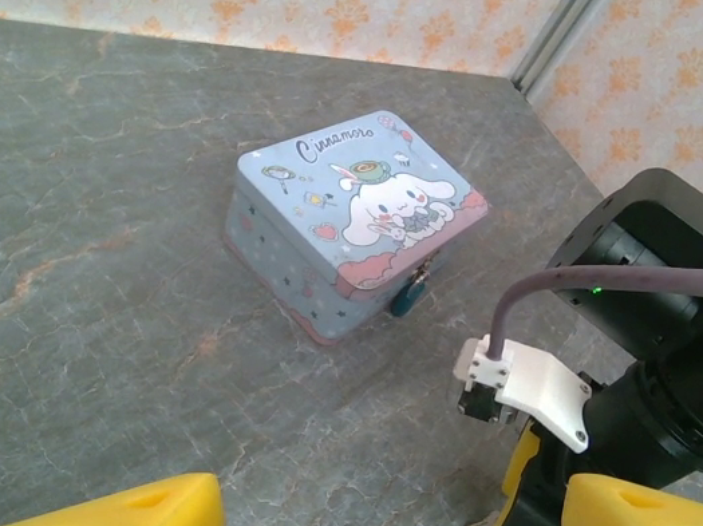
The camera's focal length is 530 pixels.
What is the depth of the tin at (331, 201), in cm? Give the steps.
True span ≈ 15.5 cm
Endpoints: (275, 145), (422, 292)
Span in pixels = √((422 - 275)² + (292 - 145)²) = 208 px
Distance from the camera = focal length × true span / span in pixels = 530 × 15.5 / 208 = 39.5 cm
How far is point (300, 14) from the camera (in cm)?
59.1
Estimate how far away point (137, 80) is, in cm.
46.3
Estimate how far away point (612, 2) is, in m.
0.729
